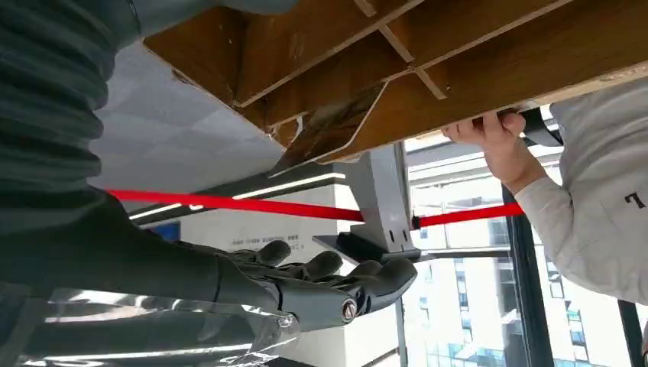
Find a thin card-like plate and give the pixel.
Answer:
(329, 137)

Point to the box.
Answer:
(474,69)

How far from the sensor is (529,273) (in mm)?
2849
